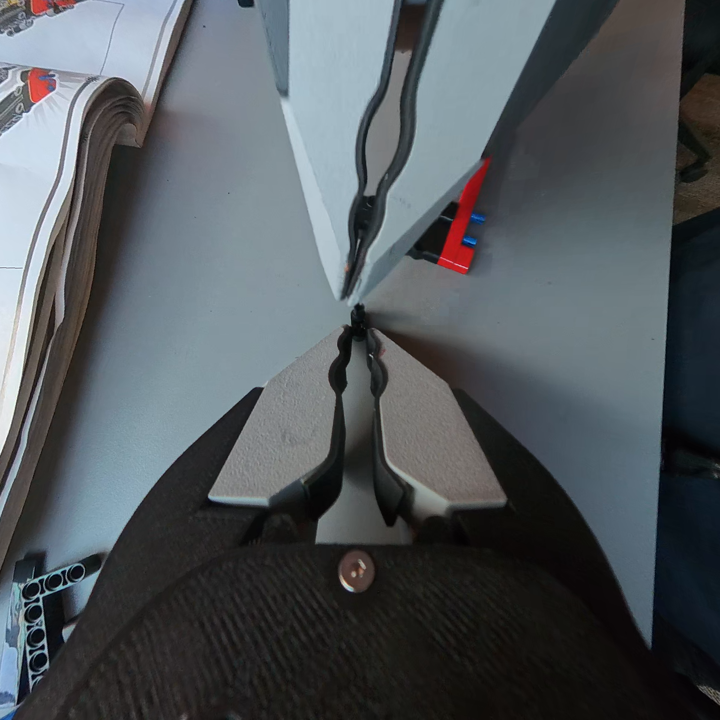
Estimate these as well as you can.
I want to know how far the small black pin located at (357, 317) is from the camera.

5.8 in.

From where the camera stands, is point (401, 240) or point (287, 75) closer?

Point (287, 75).

Depth estimate for point (377, 351), please.

4.5 in.

What's the additional depth of point (134, 62) compared with point (356, 407)?

1.5 in.

If you measured straight from the small black pin located at (357, 317) to point (134, 62) with a ruler, what would you get?

8.4 in.

distance camera point (529, 170)

7.2 in.

Distance of point (564, 331) from the lens?

6.3 in.

